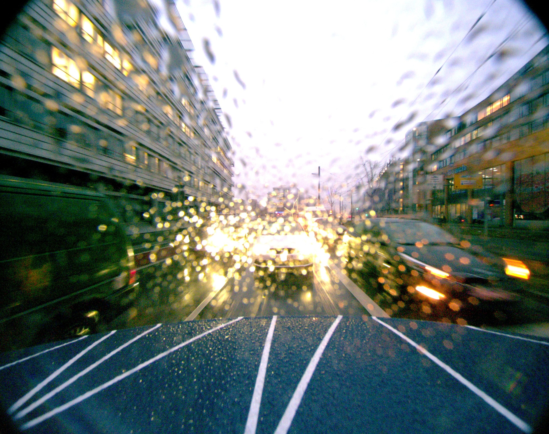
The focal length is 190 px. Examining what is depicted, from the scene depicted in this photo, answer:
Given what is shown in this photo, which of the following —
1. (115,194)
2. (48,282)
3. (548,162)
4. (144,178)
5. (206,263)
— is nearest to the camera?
(48,282)

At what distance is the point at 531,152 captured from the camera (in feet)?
94.2

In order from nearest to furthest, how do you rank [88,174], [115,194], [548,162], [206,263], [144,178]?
[206,263], [88,174], [115,194], [144,178], [548,162]

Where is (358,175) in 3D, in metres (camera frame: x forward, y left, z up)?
(12.89, -5.52, 2.89)

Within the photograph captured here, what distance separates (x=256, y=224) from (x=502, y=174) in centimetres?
6077

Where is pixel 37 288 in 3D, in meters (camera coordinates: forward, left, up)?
(1.60, 1.97, -0.57)

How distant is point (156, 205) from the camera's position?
19016mm

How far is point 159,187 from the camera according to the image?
1861cm

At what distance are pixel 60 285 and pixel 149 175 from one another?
61.3 feet

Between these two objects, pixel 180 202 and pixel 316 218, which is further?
pixel 180 202

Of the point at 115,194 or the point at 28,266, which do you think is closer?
the point at 28,266

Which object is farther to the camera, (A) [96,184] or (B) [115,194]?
(B) [115,194]

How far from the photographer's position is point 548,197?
27101 millimetres

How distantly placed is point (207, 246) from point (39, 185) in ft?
35.6

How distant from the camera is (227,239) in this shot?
748 centimetres

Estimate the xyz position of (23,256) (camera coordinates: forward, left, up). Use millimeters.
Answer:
(1564, 2045, -300)

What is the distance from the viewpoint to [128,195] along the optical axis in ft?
53.1

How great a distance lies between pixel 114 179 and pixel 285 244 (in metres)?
14.5

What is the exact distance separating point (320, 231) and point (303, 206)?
59.8 m

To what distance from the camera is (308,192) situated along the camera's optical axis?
2405 inches

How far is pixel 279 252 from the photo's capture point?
5.58m

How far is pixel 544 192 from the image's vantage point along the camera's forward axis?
2751cm

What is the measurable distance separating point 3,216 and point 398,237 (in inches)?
255
